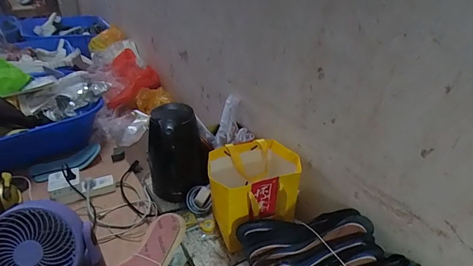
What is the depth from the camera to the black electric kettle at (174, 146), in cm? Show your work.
Edge pixels: (178, 102), (178, 202)
True size parallel to the image plane ≈ 26.7 cm
Size in pixels = 202 − 102 = 100 px
Focal length ≈ 330 px
Distance from the camera = focal length × true size ÷ size in pixels = 330 × 26.7 ÷ 100 = 88.1 cm
